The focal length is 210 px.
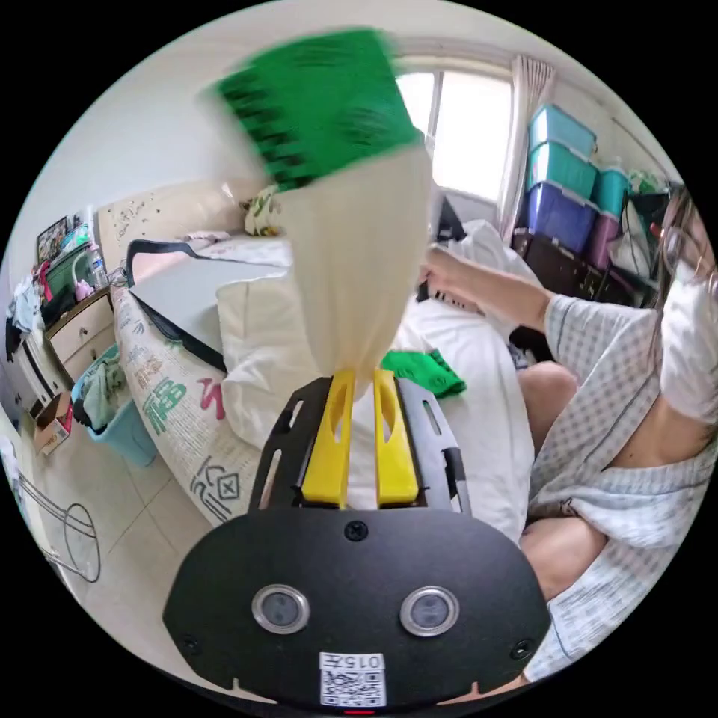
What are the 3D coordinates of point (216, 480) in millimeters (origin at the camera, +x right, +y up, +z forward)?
(-155, -123, 173)

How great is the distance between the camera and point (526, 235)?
29.55 inches

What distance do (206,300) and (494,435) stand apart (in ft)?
2.203

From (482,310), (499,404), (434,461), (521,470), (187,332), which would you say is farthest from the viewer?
(482,310)

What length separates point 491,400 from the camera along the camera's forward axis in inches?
10.81

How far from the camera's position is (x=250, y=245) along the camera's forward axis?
1.052 metres

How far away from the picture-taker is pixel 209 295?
47.4 centimetres

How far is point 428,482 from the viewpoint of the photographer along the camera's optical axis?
6.2 centimetres

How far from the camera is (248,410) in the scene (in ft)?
0.759

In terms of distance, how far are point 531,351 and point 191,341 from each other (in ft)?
4.360

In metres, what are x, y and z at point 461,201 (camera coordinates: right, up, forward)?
(0.782, 1.270, 1.211)

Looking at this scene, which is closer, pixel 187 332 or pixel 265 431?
pixel 265 431

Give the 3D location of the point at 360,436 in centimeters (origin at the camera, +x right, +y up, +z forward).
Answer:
(-0.1, -7.6, 22.0)

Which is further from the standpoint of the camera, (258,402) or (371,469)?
(258,402)

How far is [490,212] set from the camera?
1148mm

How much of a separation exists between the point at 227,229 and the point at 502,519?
2279mm

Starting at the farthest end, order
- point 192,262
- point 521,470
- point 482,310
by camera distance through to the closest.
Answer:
point 192,262, point 482,310, point 521,470

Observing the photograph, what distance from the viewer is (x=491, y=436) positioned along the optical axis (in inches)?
8.90

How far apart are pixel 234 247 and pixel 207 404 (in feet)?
4.161

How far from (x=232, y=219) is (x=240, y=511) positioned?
2.183 m

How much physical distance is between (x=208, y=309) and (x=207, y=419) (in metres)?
0.320

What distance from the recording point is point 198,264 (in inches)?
29.86

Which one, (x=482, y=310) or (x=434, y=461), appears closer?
(x=434, y=461)
